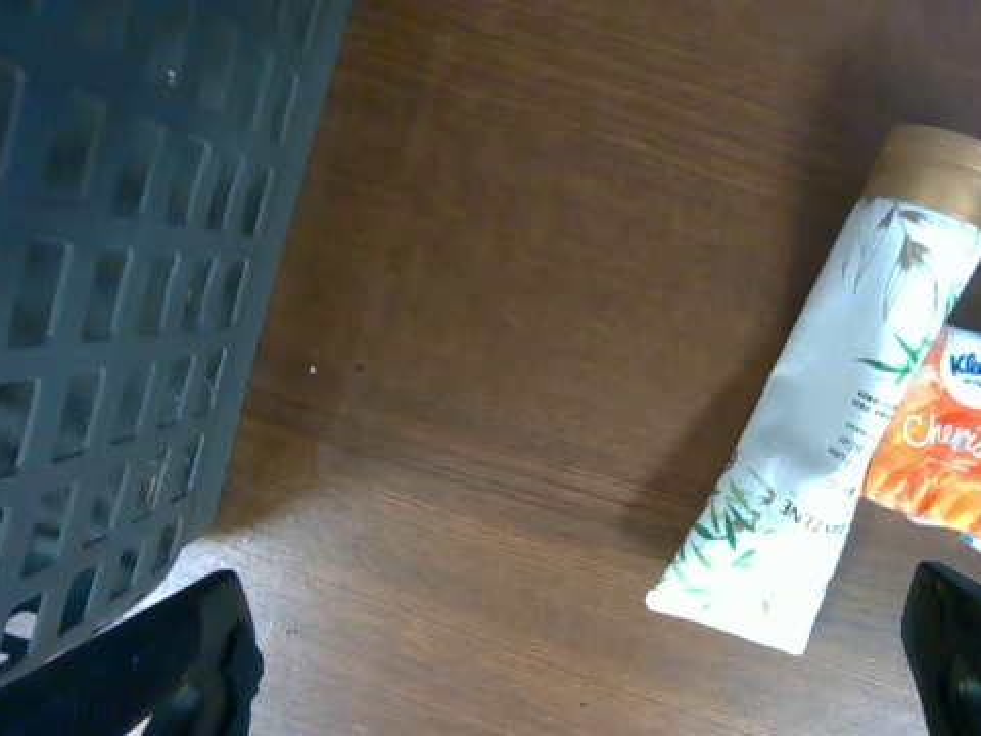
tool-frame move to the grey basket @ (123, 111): left: 12.0 cm, up: 5.7 cm, forward: 11.4 cm
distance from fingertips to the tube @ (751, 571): 18.6 cm
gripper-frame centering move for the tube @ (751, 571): right: 6.7 cm, down: 11.5 cm
